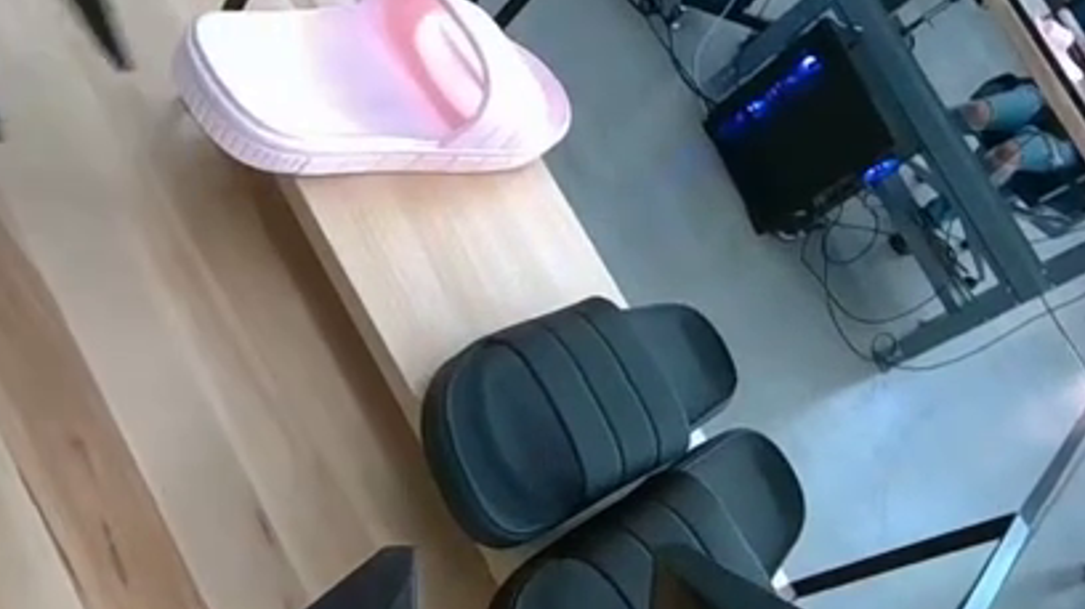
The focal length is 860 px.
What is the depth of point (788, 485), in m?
0.496
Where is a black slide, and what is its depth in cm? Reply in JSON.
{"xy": [567, 402], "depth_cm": 38.7}
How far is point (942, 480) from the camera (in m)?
2.933
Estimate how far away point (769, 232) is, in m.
2.891
